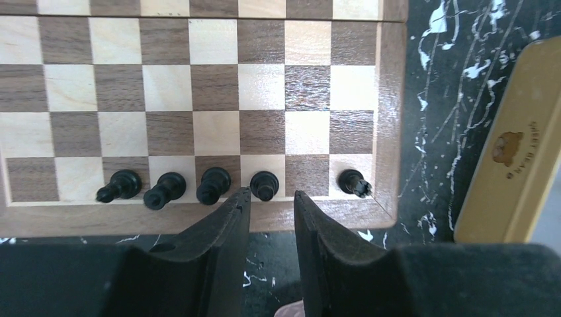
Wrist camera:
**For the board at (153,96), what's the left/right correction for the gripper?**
Left: 3.0 in.

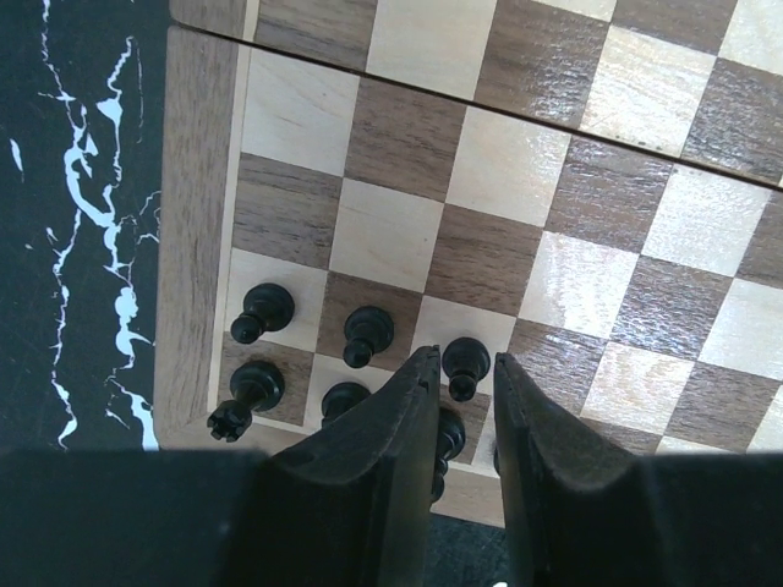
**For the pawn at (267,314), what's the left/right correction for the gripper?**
Left: 2.4 in.

